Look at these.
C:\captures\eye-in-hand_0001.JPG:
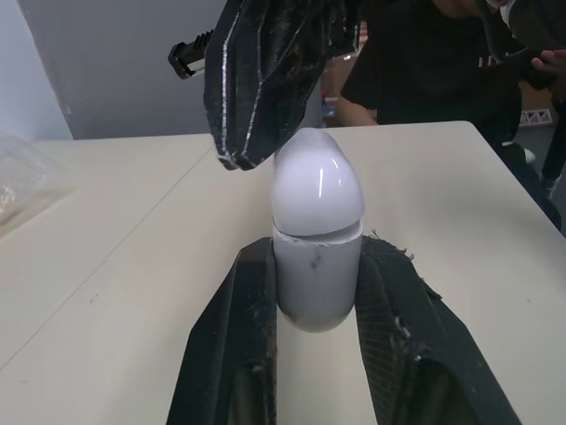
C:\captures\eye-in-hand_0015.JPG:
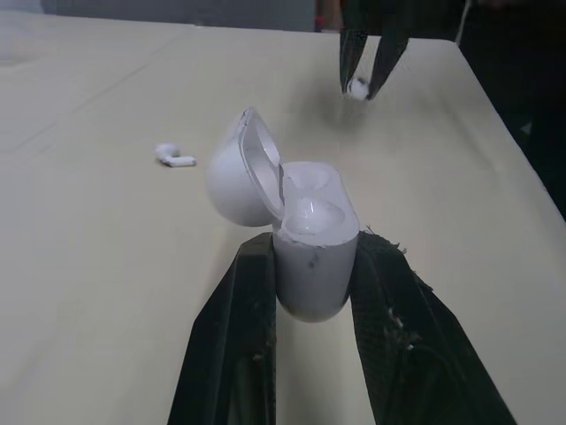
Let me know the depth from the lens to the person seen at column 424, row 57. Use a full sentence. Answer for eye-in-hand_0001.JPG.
The camera's distance to the person seen at column 424, row 57 comes out to 84.9 centimeters.
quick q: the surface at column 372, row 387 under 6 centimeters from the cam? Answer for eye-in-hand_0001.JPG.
no
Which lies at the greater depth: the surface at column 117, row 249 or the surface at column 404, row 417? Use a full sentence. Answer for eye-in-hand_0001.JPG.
Given the surface at column 117, row 249 and the surface at column 404, row 417, the farther one from the lens is the surface at column 117, row 249.
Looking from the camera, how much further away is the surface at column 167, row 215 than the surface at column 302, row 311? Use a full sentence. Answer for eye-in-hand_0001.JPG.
The camera's distance to the surface at column 167, row 215 is greater than its distance to the surface at column 302, row 311 by 31.7 centimeters.
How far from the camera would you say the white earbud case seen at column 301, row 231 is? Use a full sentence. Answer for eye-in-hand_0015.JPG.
The white earbud case seen at column 301, row 231 is at a depth of 7.9 centimeters.
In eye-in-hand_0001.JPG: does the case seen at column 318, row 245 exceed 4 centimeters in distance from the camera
yes
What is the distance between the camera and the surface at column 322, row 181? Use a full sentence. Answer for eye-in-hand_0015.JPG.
The scene depth at the surface at column 322, row 181 is 10.3 centimeters.
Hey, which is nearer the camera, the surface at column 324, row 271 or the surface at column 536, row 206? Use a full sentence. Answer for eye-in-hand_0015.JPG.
Out of the surface at column 324, row 271 and the surface at column 536, row 206, closest to the camera is the surface at column 324, row 271.
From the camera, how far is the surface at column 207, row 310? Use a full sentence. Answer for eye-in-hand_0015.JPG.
From where the picture was taken, the surface at column 207, row 310 is about 6.7 centimeters away.
